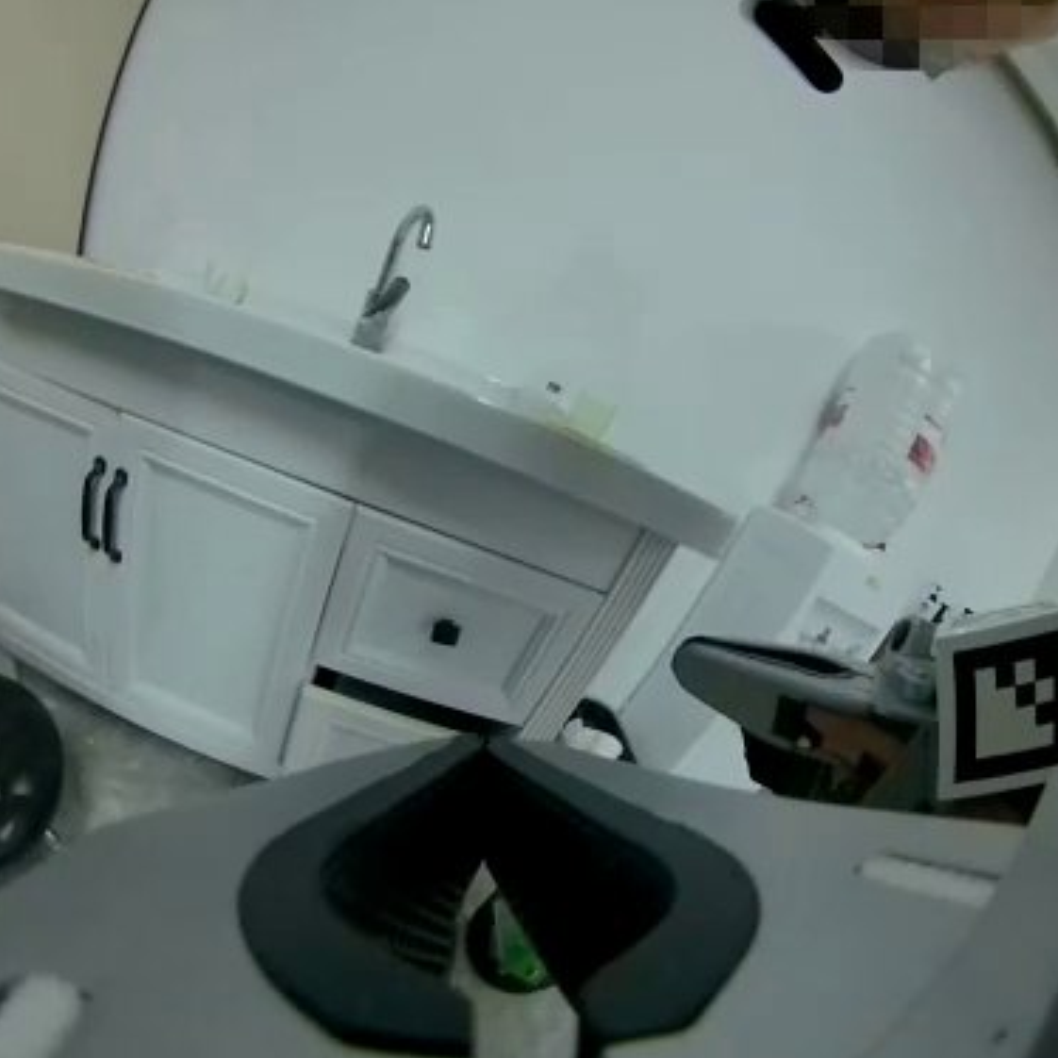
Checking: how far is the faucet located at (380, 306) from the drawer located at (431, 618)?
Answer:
20.3 inches.
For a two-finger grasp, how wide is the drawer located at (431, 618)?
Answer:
11.0 inches.
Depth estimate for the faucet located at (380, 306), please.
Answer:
25.4 inches.
